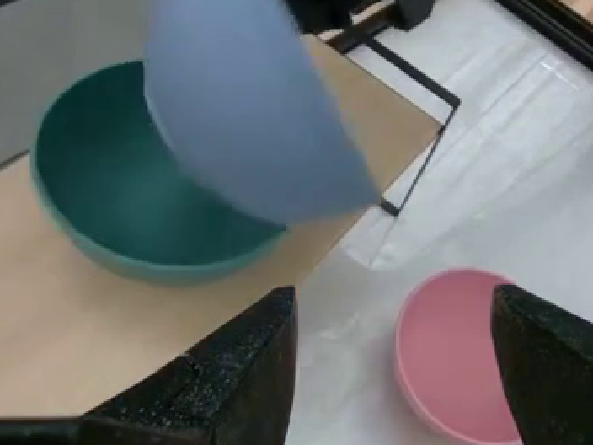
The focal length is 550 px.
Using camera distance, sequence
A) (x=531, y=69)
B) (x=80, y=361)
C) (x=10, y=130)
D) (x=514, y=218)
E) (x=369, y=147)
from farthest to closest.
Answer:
(x=10, y=130)
(x=531, y=69)
(x=514, y=218)
(x=369, y=147)
(x=80, y=361)

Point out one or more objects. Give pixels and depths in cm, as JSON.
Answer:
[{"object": "dark green bowl", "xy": [130, 203], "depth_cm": 34.1}]

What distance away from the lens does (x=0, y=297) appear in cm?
32.3

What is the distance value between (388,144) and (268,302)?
351 millimetres

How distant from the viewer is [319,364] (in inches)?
19.62

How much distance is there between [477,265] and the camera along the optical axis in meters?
0.57

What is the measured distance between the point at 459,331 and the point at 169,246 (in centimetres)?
29.3

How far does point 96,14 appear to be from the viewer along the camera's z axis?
1871 millimetres

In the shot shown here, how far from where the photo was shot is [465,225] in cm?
59.9

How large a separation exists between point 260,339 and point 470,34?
0.79m

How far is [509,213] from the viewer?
615 millimetres

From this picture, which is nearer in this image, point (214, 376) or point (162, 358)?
point (214, 376)

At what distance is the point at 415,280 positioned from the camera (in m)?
0.56

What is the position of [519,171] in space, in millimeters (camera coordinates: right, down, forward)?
(276, -63, 649)

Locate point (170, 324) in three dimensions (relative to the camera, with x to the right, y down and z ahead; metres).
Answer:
(-0.073, 0.060, 0.330)

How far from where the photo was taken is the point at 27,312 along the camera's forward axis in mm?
320

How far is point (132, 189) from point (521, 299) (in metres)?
0.29

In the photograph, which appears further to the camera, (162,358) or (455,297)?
(455,297)
